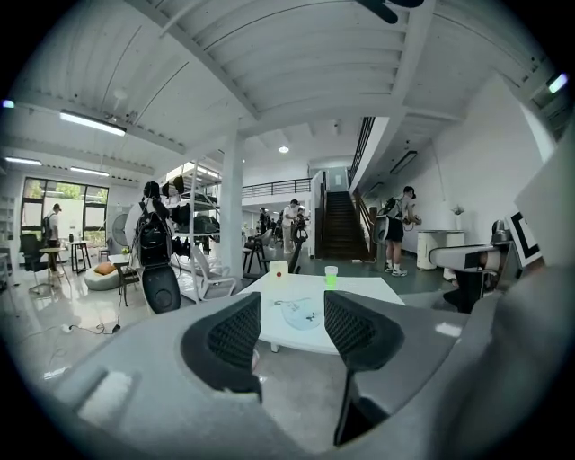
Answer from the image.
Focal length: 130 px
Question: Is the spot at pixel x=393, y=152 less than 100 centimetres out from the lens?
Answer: no

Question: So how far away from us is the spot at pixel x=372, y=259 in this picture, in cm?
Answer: approx. 280 centimetres

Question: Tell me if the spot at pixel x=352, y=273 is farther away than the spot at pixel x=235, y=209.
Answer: yes

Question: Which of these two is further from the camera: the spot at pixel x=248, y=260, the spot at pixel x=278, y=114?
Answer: the spot at pixel x=248, y=260

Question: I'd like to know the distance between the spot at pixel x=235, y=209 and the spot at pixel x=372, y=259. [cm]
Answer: approx. 304 centimetres

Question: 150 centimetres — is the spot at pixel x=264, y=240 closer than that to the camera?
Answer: no

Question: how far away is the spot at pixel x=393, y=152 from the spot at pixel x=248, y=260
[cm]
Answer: approx. 391 centimetres

